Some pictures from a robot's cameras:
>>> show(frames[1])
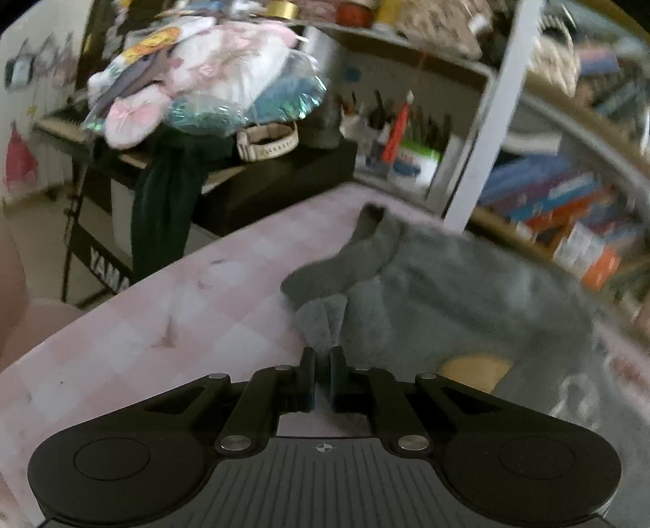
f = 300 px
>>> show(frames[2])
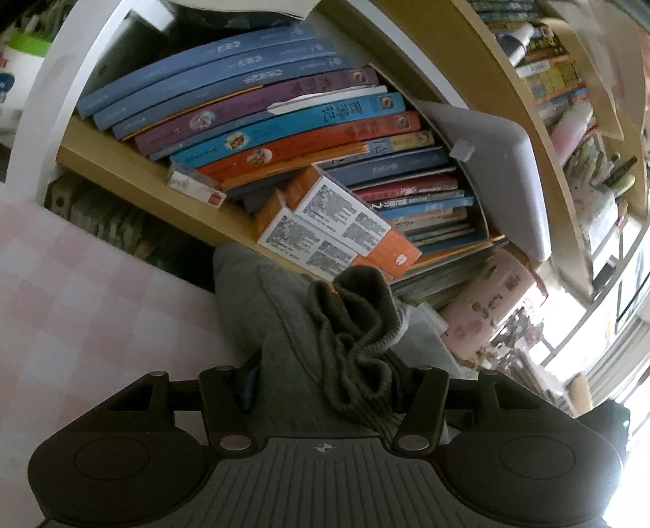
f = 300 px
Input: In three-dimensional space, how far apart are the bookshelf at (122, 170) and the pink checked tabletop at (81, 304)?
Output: About 11.8 cm apart.
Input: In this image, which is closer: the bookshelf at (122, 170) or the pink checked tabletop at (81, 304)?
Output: Pretty sure it's the pink checked tabletop.
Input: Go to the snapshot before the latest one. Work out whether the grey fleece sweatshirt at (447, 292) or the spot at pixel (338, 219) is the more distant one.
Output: the spot at pixel (338, 219)
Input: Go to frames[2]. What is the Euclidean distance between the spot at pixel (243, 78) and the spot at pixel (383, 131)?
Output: Around 14.8 cm, point to point.
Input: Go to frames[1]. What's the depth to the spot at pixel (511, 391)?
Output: About 17.6 cm from the camera.
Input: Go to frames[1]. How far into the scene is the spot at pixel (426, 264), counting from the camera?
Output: It's 26.9 cm away.
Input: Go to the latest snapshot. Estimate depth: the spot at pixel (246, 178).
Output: Roughly 25.4 cm.
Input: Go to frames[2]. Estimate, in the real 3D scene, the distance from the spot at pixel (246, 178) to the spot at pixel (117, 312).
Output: Roughly 16.3 cm.
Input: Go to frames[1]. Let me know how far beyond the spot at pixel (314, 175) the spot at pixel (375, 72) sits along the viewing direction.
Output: Depth difference is 25.2 cm.
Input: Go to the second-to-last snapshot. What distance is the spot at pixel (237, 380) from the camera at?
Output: Maybe 15.2 cm.
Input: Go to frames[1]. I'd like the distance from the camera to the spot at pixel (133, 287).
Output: Depth: 17.9 cm.
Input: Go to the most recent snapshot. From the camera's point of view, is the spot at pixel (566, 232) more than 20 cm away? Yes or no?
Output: Yes.
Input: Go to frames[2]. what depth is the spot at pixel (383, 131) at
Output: Looks like 27.9 cm.
